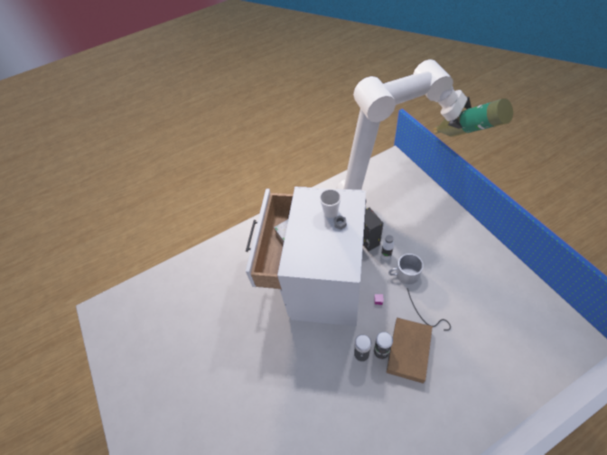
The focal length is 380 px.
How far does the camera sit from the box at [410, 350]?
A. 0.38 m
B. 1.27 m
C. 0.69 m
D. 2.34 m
B
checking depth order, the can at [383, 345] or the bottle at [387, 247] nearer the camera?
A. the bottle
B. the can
B
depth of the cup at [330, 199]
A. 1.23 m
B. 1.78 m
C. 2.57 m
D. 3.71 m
A
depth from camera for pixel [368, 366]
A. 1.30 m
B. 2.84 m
A
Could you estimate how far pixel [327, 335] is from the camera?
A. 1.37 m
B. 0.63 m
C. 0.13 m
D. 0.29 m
A
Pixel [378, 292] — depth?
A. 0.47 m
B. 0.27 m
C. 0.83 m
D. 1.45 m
D
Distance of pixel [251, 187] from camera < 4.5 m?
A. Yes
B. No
A
